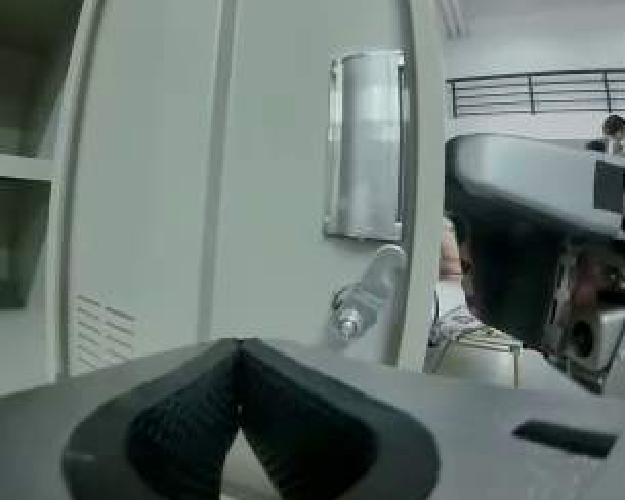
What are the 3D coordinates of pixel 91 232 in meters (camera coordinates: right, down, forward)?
(-0.167, -0.008, 0.198)

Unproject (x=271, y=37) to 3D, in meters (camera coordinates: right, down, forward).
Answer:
(-0.020, -0.131, 0.164)

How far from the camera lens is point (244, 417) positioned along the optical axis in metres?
0.107

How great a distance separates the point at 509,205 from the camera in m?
0.123

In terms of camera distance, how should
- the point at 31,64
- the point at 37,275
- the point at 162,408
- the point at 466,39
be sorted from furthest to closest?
the point at 466,39 → the point at 31,64 → the point at 37,275 → the point at 162,408

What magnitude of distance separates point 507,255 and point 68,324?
0.308 meters

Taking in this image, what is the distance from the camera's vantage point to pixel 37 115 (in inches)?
11.81

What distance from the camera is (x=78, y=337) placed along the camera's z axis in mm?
208

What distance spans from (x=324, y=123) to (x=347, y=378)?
12.9 centimetres

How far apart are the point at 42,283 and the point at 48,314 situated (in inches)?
5.23

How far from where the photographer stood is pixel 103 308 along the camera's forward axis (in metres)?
0.200

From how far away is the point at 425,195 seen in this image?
150 millimetres

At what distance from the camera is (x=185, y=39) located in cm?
16.2

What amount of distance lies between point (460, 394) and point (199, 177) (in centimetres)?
16.0

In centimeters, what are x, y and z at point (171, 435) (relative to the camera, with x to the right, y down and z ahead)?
(-3.4, 5.0, 7.2)

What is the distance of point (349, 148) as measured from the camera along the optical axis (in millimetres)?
162

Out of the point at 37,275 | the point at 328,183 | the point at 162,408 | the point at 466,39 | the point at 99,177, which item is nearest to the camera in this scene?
the point at 162,408

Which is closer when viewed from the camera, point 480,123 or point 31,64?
point 31,64

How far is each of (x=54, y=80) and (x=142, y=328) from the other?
0.337 meters

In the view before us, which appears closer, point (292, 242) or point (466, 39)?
point (292, 242)

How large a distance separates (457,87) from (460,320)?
612.1cm

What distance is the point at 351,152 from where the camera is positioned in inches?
6.39

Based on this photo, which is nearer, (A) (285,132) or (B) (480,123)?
(A) (285,132)
